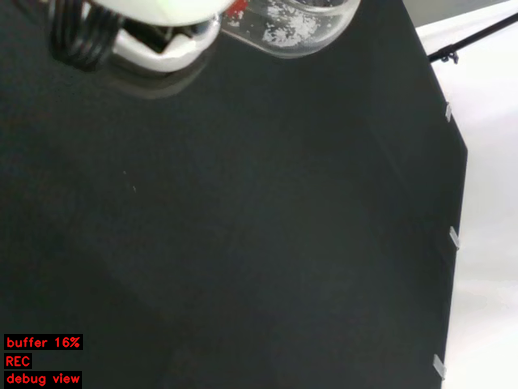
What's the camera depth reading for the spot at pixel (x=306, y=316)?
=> Approx. 51.0 centimetres.
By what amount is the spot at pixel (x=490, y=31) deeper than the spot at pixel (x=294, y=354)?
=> Approx. 63.9 centimetres.
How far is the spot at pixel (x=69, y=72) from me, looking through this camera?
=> Approx. 33.6 centimetres.
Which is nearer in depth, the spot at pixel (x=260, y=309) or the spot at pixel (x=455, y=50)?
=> The spot at pixel (x=260, y=309).
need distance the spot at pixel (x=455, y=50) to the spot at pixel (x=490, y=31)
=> Approx. 8.2 centimetres.
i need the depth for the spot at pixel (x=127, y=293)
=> Approx. 34.5 centimetres.
